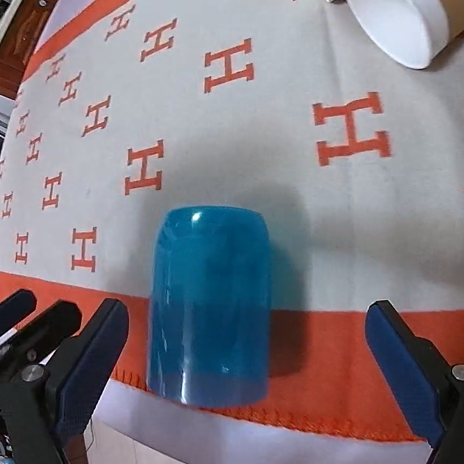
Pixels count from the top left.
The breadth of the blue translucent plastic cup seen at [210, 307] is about 0.070 m.
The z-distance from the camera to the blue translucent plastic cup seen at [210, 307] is 0.170 m.
